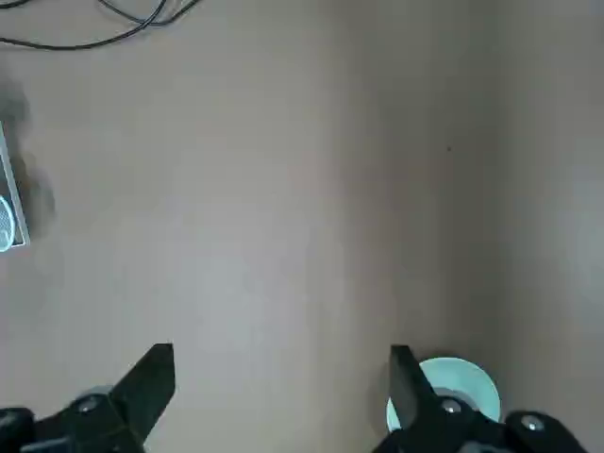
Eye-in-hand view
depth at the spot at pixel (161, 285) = 62.3 cm
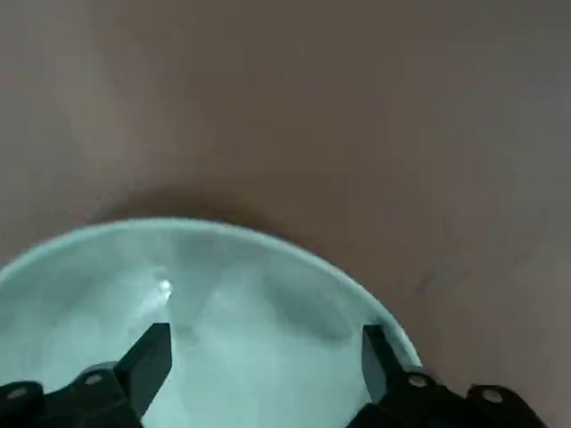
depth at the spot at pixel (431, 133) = 12.1 cm
